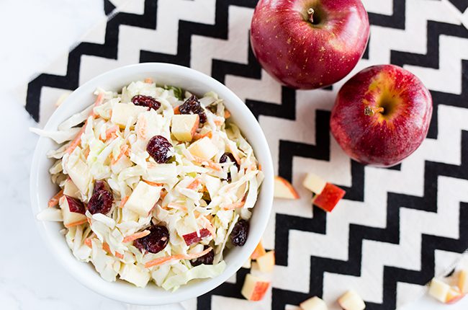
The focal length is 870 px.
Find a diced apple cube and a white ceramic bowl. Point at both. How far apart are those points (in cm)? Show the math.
Diced apple cube: at (143, 198), depth ≈ 51.8 cm
White ceramic bowl: at (49, 189), depth ≈ 55.4 cm
Gap in the image plane ≈ 6.4 cm
Depth gap = 55.4 − 51.8 = 3.6 cm
Straight-line distance = √(gap in the image plane² + depth gap²) = √(6.4² + 3.6²) = 7.3 cm
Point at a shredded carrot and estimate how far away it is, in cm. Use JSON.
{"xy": [176, 258], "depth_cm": 53.5}
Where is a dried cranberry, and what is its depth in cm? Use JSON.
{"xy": [153, 240], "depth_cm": 52.9}
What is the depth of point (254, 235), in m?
0.548
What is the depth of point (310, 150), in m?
0.628
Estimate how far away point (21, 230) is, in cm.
61.8
